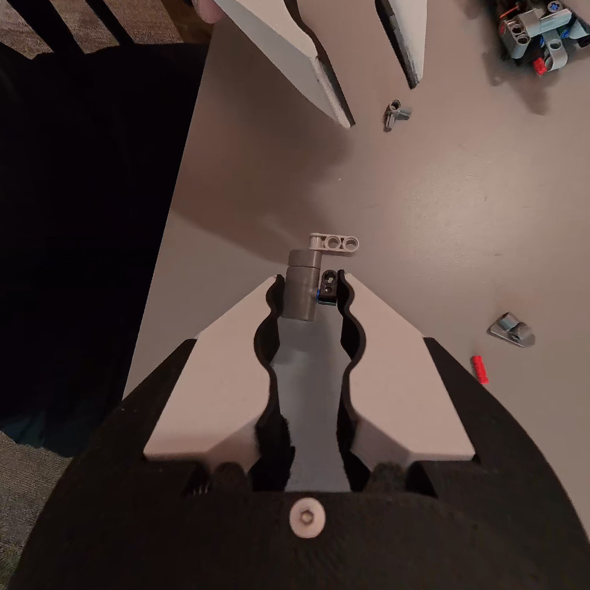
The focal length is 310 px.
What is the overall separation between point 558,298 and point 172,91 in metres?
0.352

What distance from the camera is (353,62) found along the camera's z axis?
208mm

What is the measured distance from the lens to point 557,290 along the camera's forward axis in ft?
0.538

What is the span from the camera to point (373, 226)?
18.9 cm

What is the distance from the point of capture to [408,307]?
17.8 centimetres

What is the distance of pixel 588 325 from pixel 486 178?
10.0 centimetres

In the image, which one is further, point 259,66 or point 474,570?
point 259,66

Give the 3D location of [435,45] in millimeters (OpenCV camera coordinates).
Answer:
(91, -159, 199)

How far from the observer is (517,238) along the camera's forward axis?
6.78 inches

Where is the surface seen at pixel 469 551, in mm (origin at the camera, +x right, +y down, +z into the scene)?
(26, 39, 43)

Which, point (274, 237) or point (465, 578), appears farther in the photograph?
point (274, 237)

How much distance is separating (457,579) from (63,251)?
273 mm

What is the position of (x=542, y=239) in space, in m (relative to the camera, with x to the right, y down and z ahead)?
(0.143, -0.032, 0.170)

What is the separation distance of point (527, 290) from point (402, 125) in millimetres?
126

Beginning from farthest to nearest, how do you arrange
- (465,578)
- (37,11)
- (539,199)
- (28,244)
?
(37,11) > (28,244) > (539,199) > (465,578)

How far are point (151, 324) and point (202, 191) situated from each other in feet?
0.313

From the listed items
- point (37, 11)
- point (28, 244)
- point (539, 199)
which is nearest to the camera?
point (539, 199)

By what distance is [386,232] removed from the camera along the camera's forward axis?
0.187 m

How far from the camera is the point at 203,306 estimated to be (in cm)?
20.2

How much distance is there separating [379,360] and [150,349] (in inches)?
6.67

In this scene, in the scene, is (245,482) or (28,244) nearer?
(245,482)

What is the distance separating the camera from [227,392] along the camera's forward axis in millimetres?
75

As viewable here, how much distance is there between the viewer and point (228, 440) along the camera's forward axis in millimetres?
64
